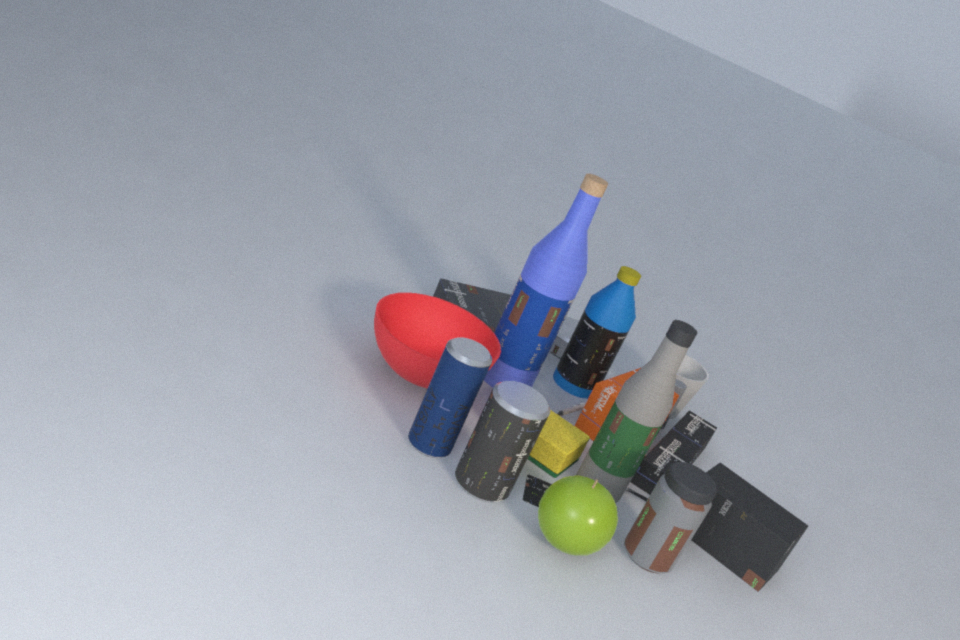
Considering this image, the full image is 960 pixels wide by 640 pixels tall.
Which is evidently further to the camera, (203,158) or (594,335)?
(203,158)

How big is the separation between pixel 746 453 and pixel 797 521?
0.883 ft

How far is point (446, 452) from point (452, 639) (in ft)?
0.87

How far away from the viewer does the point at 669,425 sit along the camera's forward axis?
4.527 ft

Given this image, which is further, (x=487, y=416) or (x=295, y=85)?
(x=295, y=85)

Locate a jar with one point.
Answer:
[670,517]

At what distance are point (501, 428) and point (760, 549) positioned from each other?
33.6 centimetres

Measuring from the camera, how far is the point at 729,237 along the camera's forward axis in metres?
2.32

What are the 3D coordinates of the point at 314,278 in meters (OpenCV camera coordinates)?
(-0.230, -0.058, 1.360)

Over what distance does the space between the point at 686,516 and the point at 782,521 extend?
160 millimetres

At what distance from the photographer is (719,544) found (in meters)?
1.13

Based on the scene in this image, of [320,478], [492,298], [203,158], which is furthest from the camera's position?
[203,158]

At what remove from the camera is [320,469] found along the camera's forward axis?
3.299 ft

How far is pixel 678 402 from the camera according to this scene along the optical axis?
4.403 feet

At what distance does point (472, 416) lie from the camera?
47.41 inches

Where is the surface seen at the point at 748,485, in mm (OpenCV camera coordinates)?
(318, 196, 1159)

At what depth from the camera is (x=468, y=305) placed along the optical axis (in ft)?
4.55

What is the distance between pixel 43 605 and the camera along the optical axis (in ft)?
2.44
